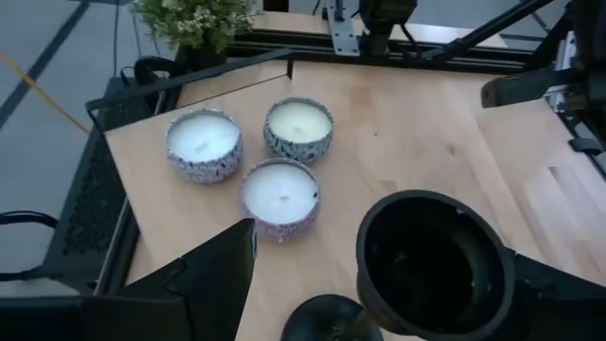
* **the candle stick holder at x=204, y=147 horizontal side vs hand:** Left.
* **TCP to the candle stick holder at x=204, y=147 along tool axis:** 13.9 centimeters.
